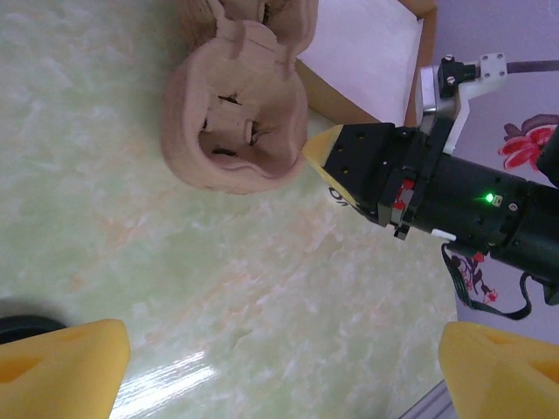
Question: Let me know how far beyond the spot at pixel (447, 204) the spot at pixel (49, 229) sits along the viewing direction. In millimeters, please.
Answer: About 38 millimetres.

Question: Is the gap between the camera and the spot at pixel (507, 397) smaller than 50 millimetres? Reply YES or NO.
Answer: NO.

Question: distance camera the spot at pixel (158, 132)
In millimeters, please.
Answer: About 306 millimetres.

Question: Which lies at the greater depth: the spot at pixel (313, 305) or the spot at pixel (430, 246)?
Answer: The spot at pixel (430, 246).

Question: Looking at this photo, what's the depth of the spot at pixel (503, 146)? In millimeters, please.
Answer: About 548 millimetres.

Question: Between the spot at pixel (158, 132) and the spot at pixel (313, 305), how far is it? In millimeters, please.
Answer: About 257 millimetres.

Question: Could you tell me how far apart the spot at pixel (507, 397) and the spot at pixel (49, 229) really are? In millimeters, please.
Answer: About 290 millimetres.

